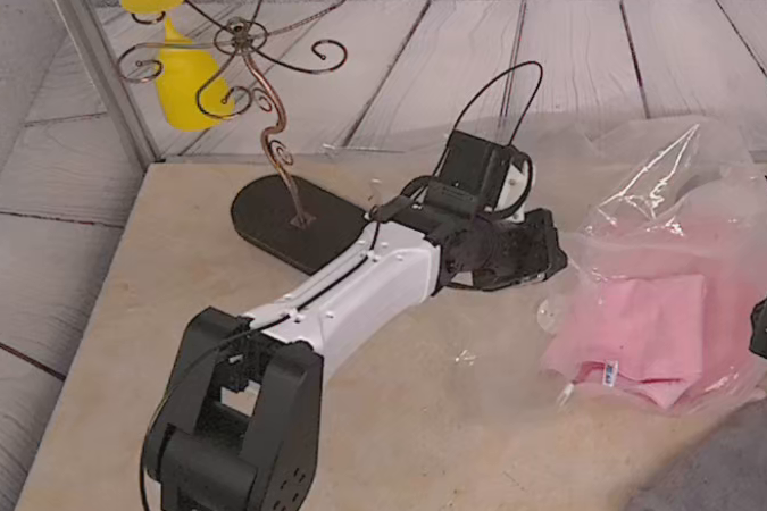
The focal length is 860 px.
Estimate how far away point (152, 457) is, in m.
0.547
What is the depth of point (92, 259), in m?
1.122
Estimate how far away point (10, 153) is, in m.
0.940
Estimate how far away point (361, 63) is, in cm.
114.5
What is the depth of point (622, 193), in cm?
98.2
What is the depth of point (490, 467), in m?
0.935
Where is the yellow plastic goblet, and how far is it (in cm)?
(189, 77), 98.1 cm
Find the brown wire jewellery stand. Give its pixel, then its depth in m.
(243, 35), 0.920 m
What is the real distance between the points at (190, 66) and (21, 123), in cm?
19.8
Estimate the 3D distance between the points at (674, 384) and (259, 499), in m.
0.498
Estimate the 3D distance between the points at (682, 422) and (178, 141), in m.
0.818
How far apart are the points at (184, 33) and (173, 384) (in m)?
0.547
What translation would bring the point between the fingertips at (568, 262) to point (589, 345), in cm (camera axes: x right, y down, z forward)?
2.9, 10.1, 6.6
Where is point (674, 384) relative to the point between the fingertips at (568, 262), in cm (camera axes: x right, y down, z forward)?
10.8, 12.6, -4.3
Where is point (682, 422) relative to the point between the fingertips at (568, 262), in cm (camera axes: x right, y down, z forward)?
12.9, 18.0, 1.9
